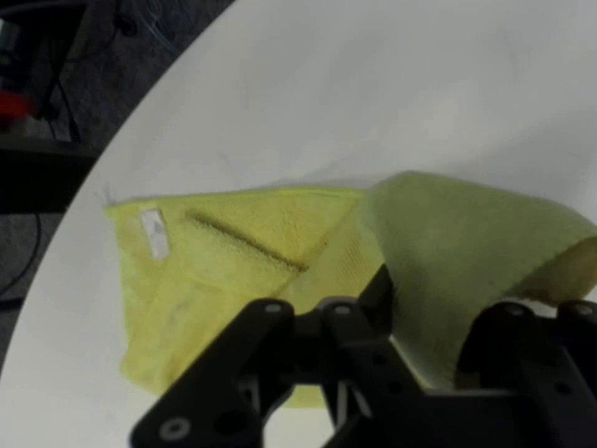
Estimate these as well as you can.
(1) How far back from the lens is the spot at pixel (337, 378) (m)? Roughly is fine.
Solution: About 0.11 meters.
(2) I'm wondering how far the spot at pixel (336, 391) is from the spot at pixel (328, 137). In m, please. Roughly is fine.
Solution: I get 0.18 meters.
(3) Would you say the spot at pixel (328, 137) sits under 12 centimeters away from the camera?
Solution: no
